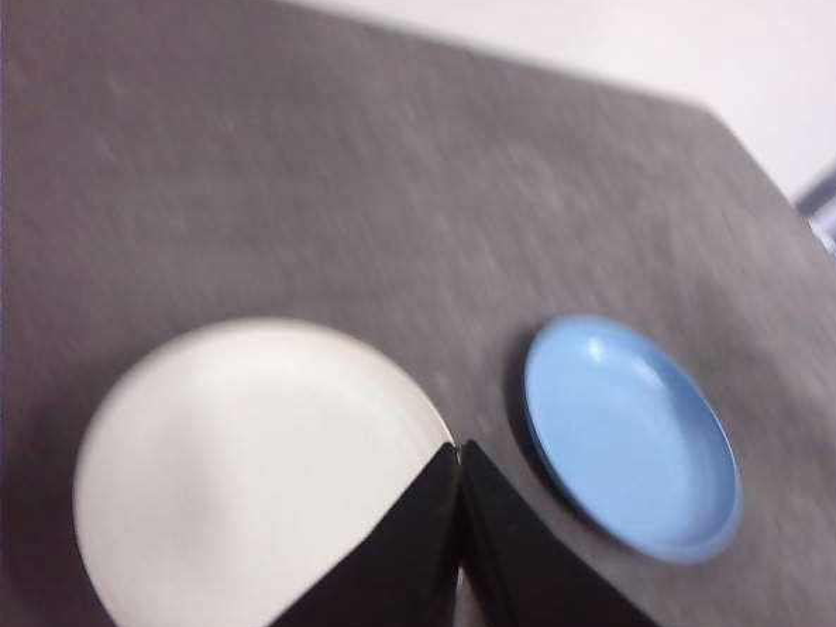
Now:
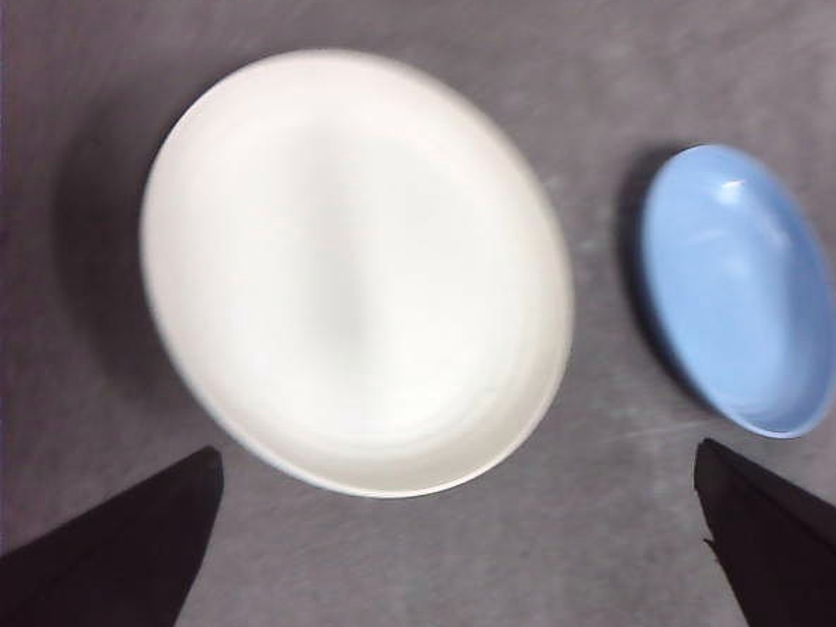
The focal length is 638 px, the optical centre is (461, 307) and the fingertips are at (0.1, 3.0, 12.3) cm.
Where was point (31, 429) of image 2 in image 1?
out of view
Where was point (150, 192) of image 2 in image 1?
[78, 477]
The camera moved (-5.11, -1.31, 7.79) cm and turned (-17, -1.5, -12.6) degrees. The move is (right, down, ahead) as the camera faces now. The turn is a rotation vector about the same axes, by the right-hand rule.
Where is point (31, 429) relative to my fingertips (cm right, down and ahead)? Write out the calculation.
In image 1: out of view, so can't triangulate
Depth by eye ≈ 21.7 cm
Right of the camera = (x − centre x) × depth / focal length = (31 − 461) × 21.7 / 638 = -14.6 cm
Down from the camera = (y − centre y) × depth / focal length = (429 − 307) × 21.7 / 638 = 4.1 cm
Offset = (right, down, depth) − fingertips = (-14.6, 4.1, 21.7) − (0.1, 3.0, 12.3) = (-14.7, 1.1, 9.4) cm
Between the fingers? no
